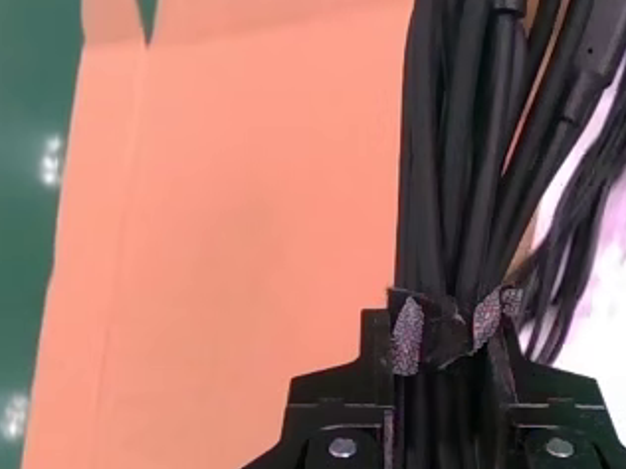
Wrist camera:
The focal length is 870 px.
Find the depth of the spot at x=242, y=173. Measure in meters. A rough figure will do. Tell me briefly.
The depth of the spot at x=242, y=173 is 0.42 m.
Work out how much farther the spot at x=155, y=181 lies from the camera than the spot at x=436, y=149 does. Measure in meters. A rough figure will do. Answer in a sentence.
From the camera, the spot at x=155, y=181 is more distant than the spot at x=436, y=149 by 0.33 m.
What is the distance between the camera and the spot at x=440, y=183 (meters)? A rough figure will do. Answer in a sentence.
In this image, the depth of the spot at x=440, y=183 is roughly 0.15 m.
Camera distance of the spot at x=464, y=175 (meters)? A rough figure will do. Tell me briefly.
The camera depth at the spot at x=464, y=175 is 0.14 m.
